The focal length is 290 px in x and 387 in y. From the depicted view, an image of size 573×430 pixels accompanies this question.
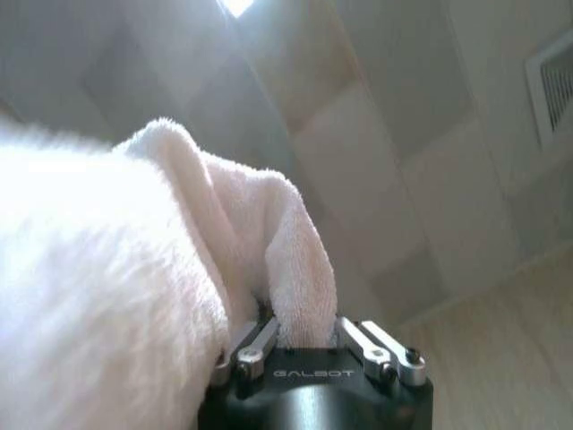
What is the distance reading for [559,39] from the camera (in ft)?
3.00

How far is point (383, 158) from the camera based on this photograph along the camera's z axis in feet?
3.63

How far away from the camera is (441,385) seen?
1130 mm

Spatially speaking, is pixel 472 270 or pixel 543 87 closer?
pixel 543 87

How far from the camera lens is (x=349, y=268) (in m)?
1.31

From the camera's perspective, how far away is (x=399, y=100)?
102.4 centimetres

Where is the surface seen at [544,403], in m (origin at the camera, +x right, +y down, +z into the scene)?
(0.796, 0.437, 0.907)

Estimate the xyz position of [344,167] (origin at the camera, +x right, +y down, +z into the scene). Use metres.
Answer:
(0.211, -0.145, 1.138)

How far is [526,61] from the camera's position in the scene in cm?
94.3

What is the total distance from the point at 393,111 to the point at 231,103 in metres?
0.59

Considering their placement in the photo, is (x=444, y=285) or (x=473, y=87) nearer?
(x=473, y=87)

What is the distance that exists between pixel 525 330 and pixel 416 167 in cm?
59.8

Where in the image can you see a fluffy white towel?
[179, 269]

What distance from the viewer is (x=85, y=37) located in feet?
3.45

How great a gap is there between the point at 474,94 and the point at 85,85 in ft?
4.69

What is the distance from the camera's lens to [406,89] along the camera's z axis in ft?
3.31

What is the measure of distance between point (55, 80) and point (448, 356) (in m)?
1.77
